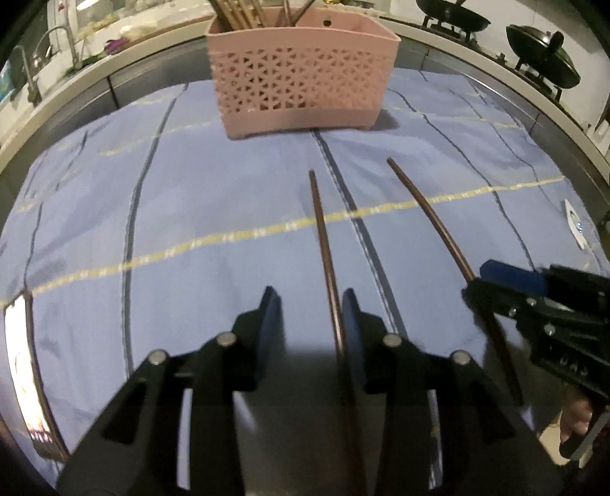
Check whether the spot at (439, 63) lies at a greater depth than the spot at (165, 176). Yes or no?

Yes

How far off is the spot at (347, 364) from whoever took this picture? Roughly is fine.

111 millimetres

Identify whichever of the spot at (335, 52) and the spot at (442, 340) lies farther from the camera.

The spot at (335, 52)

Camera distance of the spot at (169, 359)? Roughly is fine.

66 millimetres

